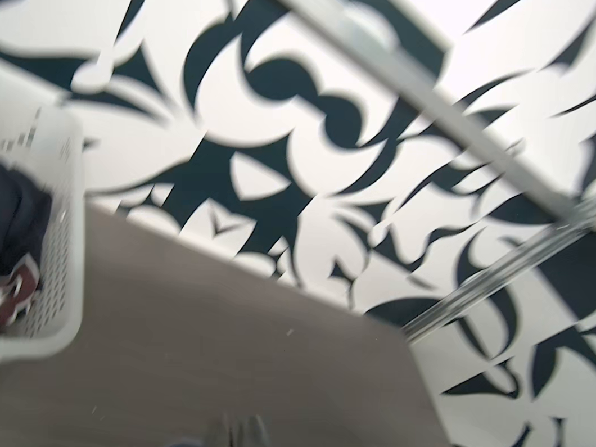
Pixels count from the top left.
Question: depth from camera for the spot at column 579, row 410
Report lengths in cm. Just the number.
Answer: 76.2

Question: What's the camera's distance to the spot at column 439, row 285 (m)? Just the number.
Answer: 0.952

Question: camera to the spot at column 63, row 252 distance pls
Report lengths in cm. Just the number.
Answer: 36.5

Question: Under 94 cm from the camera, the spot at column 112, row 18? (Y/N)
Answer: Y.

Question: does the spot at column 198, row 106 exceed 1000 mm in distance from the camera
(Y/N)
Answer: N.

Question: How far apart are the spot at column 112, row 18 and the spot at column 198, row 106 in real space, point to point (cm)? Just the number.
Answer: 15.5

